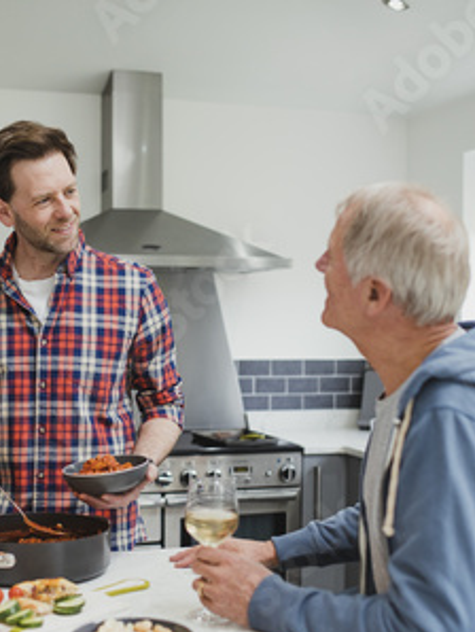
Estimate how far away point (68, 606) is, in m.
1.393
